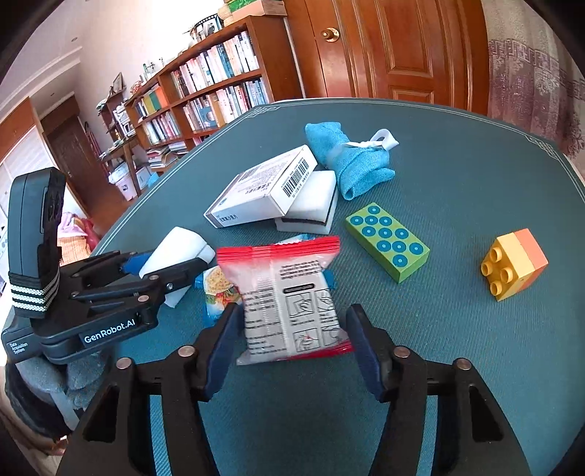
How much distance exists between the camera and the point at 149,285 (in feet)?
0.39

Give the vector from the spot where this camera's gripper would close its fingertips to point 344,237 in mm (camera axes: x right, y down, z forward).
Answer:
(38, -44, 40)

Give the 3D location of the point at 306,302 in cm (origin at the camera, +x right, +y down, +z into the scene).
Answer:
(0.6, 2.7, 11.1)

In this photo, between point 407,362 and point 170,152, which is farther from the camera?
point 170,152

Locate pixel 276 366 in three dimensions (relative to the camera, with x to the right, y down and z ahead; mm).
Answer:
(-10, 70, 120)

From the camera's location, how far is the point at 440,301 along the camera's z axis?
117 millimetres

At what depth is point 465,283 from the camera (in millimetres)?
117

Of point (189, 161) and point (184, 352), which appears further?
point (189, 161)

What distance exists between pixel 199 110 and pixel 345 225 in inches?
53.93

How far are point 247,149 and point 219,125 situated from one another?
956 mm

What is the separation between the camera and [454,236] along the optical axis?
5.60 inches

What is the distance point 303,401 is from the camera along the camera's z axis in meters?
0.10

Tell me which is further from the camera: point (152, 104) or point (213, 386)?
point (152, 104)

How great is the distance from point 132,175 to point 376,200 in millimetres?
2274

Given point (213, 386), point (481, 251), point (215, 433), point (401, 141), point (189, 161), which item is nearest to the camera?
point (213, 386)

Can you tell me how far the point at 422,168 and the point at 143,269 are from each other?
0.951 ft

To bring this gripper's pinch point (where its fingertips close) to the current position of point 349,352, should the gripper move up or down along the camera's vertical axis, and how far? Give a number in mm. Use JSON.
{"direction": "down", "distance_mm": 19}

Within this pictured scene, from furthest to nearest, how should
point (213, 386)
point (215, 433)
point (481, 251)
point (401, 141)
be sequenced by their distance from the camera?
point (401, 141)
point (481, 251)
point (215, 433)
point (213, 386)

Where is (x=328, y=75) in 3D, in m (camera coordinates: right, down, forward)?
(0.157, -0.761, 0.777)

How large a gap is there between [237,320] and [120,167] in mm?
2997

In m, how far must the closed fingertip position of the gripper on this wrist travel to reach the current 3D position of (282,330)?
0.03

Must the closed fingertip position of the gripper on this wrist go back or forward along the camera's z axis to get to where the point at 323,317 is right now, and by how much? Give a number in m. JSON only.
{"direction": "back", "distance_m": 0.022}

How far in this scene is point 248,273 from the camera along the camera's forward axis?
0.12m

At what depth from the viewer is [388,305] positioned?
12.7 cm

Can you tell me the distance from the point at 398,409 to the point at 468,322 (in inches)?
3.77

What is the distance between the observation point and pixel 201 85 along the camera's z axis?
94.6 cm

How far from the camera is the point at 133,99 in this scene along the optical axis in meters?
1.20
